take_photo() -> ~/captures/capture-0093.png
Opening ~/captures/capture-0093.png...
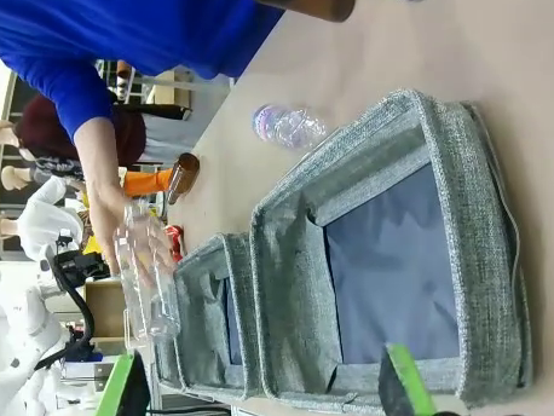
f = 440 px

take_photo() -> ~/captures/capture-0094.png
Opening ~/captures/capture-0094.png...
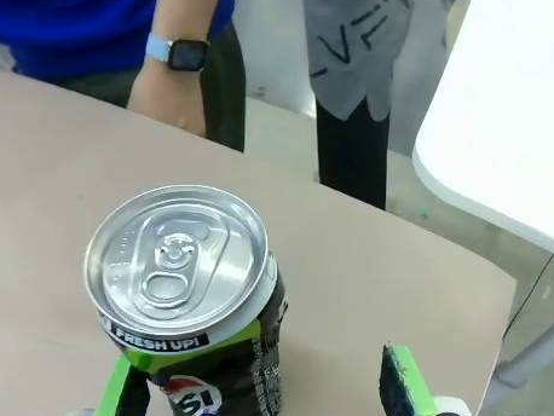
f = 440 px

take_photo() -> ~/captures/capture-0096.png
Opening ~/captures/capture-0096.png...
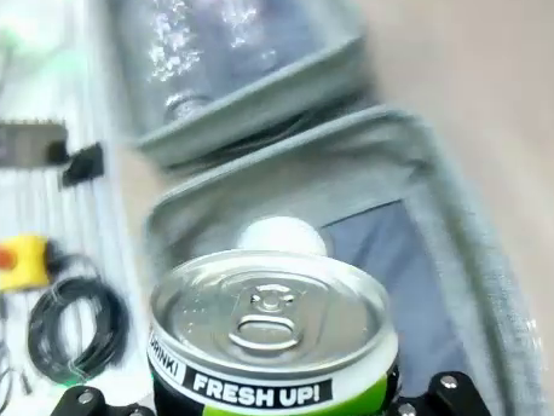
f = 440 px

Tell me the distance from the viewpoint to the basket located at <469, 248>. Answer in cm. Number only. 27.9
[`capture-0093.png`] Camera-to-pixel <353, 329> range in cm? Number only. 43.9
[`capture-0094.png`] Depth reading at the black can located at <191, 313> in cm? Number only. 11.1
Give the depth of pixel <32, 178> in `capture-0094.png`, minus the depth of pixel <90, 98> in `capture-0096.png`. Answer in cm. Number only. -34.1
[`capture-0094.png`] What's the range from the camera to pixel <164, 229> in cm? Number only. 12.8
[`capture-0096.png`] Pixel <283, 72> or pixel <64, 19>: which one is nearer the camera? pixel <283, 72>
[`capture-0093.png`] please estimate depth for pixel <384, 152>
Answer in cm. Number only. 36.6
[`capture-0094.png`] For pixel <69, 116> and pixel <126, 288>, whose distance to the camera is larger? pixel <69, 116>
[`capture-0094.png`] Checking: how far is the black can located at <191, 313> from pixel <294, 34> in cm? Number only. 156.9
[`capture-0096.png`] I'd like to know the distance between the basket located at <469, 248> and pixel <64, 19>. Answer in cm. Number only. 82.3
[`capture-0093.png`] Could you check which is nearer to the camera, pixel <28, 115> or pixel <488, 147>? pixel <488, 147>
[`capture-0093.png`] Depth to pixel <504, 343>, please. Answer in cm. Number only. 23.7
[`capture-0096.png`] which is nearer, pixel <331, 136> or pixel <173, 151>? pixel <331, 136>
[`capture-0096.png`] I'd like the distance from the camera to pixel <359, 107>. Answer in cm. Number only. 38.0
